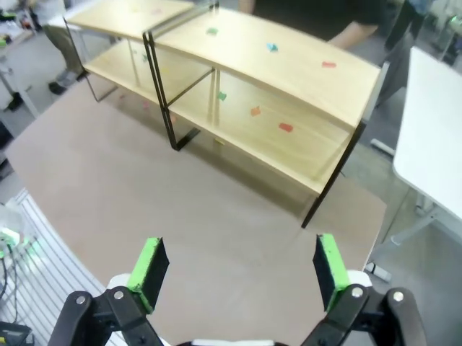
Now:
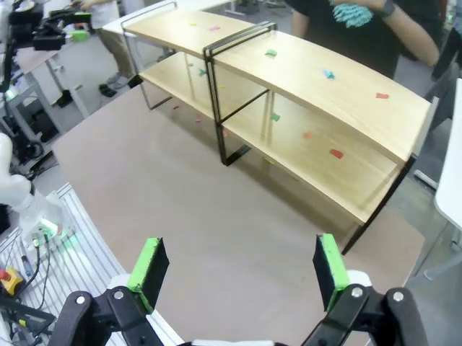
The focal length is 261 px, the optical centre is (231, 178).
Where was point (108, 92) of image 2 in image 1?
[58, 90]
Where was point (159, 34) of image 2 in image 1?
[99, 23]
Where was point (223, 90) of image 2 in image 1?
[168, 74]
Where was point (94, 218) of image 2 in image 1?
[51, 219]
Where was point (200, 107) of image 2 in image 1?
[145, 93]
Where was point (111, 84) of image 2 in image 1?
[61, 81]
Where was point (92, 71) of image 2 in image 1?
[40, 70]
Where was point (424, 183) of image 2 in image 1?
[381, 151]
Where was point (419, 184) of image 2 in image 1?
[377, 153]
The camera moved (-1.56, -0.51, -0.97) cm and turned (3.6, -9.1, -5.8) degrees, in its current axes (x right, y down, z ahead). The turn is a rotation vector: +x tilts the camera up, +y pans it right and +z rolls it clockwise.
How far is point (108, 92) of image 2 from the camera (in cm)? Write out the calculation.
Match in image 1: (58, 90)
Lens distortion: too large to triangulate
Depth: about 263.2 cm
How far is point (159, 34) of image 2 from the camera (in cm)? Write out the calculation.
Match in image 1: (99, 23)
Lens distortion: too large to triangulate
Depth: about 58.2 cm
